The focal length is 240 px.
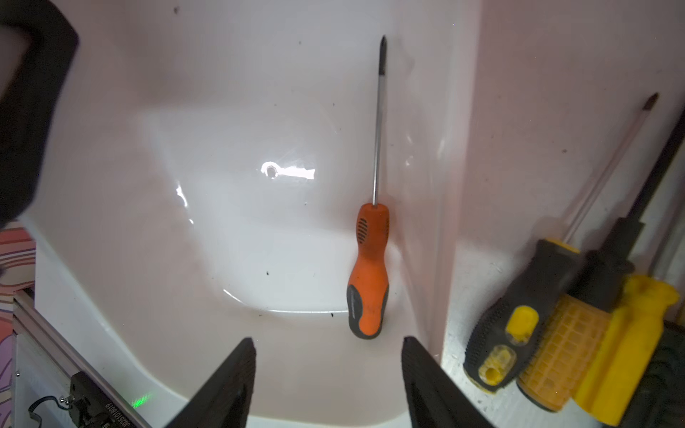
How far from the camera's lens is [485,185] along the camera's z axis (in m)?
0.14

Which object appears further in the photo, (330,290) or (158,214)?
(330,290)

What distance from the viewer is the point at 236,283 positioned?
17.5 cm

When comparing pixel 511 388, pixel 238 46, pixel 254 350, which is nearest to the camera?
pixel 254 350

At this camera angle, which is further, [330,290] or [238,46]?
[330,290]

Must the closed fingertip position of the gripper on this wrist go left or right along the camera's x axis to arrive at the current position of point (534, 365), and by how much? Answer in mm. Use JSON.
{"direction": "right", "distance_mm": 104}

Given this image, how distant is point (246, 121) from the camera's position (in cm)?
13.7

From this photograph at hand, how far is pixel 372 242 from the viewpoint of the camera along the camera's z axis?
0.462 ft

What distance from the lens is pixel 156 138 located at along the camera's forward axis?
13.6 cm

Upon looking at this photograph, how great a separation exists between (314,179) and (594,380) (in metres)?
0.17

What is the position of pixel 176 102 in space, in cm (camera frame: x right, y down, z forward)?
(-8.7, -5.7, 13.2)

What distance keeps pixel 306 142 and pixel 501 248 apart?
5.05 inches

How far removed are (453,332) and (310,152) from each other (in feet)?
0.46

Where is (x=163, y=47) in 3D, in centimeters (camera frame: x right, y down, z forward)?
(-8.5, -7.8, 12.0)

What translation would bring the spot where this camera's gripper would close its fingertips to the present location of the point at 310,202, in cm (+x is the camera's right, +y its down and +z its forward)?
(-1.6, -5.7, 5.8)

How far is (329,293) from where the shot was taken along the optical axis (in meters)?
0.17

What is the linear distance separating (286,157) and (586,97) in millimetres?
160

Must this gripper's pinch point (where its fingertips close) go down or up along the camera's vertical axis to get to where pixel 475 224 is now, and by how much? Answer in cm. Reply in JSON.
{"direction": "up", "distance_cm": 4.5}

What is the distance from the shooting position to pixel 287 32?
119 millimetres

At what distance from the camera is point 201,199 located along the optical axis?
15.4 centimetres

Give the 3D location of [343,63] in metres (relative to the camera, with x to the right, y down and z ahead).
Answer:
(0.005, -0.072, 0.124)

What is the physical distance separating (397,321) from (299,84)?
15.1cm

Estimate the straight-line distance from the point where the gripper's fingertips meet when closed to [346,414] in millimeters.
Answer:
62

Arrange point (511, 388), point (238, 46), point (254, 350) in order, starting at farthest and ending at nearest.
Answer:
point (511, 388), point (238, 46), point (254, 350)

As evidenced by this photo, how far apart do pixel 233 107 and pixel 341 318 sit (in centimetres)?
14.3

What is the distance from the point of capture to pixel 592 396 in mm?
117

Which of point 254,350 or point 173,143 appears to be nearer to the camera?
point 254,350
